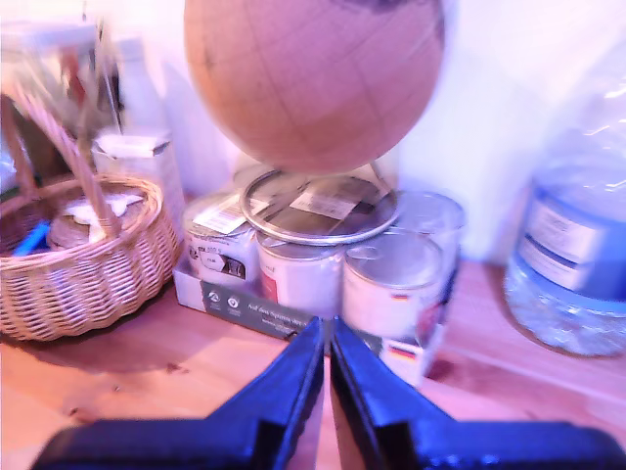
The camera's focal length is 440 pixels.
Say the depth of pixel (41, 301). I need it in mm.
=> In this image, the depth of pixel (41, 301) is roughly 454 mm.
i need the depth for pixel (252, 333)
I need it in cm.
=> The depth of pixel (252, 333) is 51.5 cm.
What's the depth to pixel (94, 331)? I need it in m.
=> The camera is separated from pixel (94, 331) by 0.518 m.
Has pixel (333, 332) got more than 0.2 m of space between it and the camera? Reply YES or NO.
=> NO
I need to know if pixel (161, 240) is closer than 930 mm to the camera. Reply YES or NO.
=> YES
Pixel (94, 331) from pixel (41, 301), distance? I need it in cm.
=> The real-world distance between pixel (94, 331) and pixel (41, 301) is approximately 8.1 cm.
